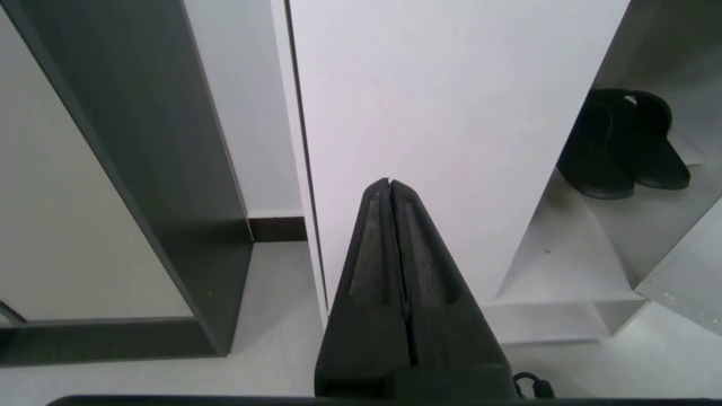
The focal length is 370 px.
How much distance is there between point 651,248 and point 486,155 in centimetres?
35.3

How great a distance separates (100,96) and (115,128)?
0.030m

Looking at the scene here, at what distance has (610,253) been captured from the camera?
59.5 centimetres

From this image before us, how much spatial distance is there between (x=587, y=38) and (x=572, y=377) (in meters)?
0.552

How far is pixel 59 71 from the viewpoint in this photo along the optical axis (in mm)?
285

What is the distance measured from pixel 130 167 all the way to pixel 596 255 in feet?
2.163

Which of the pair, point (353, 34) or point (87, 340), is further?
point (87, 340)

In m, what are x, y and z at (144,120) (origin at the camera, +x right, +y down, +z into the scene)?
(-0.228, -0.096, 0.398)

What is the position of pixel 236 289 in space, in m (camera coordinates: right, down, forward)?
(-0.221, 0.145, 0.679)

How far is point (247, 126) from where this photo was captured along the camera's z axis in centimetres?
62.4

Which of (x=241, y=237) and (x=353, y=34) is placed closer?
(x=353, y=34)

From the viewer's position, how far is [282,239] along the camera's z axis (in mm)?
806

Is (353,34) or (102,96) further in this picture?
(102,96)

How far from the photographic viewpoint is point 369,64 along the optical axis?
277 mm

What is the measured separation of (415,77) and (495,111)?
7.8 centimetres

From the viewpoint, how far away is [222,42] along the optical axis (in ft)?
1.725

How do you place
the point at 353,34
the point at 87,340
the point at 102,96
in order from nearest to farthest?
the point at 353,34 < the point at 102,96 < the point at 87,340

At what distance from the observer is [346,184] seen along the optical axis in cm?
36.0

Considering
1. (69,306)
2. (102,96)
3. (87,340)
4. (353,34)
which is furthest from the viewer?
(87,340)

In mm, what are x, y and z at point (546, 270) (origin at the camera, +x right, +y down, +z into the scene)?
(295, 95, 582)

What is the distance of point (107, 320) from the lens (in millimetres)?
528

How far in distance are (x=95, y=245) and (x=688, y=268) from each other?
714 mm

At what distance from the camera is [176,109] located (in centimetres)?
46.7
